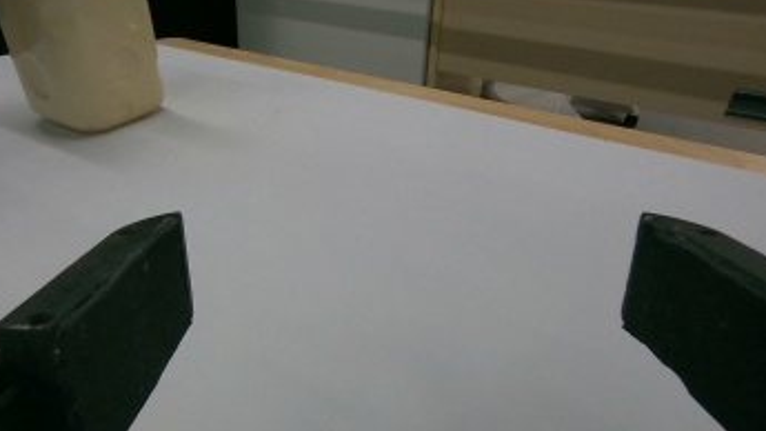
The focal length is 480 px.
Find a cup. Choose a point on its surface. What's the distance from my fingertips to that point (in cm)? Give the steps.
Where the fingertips would meet: pixel (400, 238), depth ≈ 11.2 cm
Cup: pixel (76, 41), depth ≈ 32.8 cm
Ahead = object depth - fingertip depth = 32.8 - 11.2 = 21.6 cm
Right of the fingertips ≈ -20.5 cm
Down from the fingertips ≈ -11.9 cm
Straight-line distance = √(ahead² + right² + down²) = √(21.6² + (-20.5)² + (-11.9)²) = 32.1 cm
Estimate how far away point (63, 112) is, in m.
0.356
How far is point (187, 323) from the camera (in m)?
0.094
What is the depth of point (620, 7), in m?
1.242
